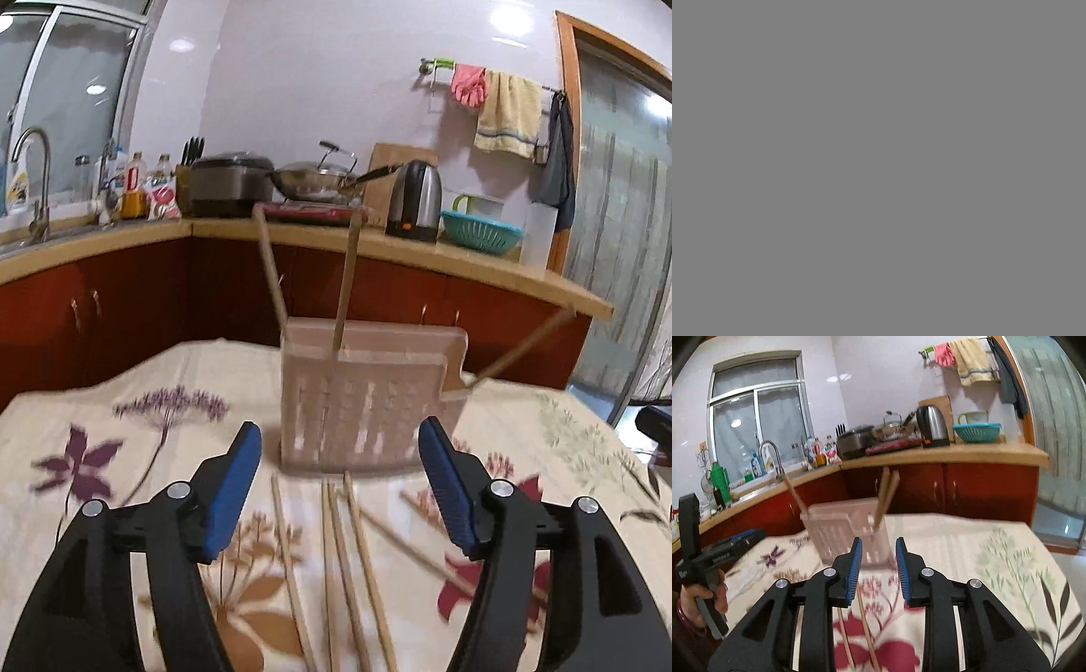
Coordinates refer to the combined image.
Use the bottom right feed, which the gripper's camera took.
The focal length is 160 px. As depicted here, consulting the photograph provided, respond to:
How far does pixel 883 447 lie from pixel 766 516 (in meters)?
0.789

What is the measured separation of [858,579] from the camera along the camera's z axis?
0.315 metres

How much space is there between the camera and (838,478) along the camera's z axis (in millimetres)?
1062

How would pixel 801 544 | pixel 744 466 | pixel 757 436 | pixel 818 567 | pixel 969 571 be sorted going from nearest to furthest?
1. pixel 969 571
2. pixel 818 567
3. pixel 801 544
4. pixel 744 466
5. pixel 757 436

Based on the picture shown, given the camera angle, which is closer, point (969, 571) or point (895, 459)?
point (969, 571)

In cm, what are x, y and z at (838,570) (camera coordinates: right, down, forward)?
(-2.3, 3.8, 8.3)

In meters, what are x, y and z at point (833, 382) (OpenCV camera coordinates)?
(-0.545, -1.424, 1.432)

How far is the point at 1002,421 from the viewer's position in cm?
67.7

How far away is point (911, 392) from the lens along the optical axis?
102.1cm

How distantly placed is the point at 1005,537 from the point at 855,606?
385 mm

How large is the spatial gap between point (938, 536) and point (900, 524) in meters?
0.159

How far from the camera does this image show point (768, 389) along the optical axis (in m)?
1.055

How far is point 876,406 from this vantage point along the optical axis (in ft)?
4.275

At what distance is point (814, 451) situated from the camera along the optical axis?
51.32 inches

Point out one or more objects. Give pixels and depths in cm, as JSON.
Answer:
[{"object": "holder", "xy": [848, 535], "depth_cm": 30.4}, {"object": "table", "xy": [996, 569], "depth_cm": 23.8}]

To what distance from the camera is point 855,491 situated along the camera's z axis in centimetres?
105.0

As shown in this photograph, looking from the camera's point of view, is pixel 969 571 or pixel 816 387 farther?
pixel 816 387

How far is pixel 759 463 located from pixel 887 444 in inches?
43.48
